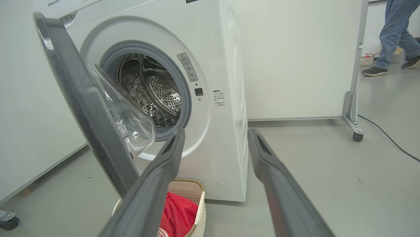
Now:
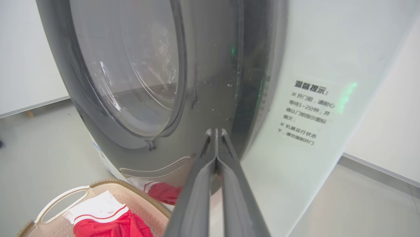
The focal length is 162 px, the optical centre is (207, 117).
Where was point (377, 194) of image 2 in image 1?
[323, 132]
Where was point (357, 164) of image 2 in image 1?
[306, 121]
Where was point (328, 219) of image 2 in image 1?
[296, 157]
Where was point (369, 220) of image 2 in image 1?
[321, 147]
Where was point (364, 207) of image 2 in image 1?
[316, 142]
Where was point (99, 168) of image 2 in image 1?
hidden
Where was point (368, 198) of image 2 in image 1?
[318, 136]
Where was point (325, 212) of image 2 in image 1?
[293, 154]
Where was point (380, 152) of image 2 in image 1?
[312, 107]
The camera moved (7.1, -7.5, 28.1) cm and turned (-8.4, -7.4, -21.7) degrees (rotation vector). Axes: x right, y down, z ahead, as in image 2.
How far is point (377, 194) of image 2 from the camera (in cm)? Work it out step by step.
In image 1: (323, 132)
Lens distortion: too large to triangulate
Depth by eye ≈ 60.6 cm
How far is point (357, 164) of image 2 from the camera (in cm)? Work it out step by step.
In image 1: (306, 121)
Lens distortion: too large to triangulate
Depth by eye ≈ 74.7 cm
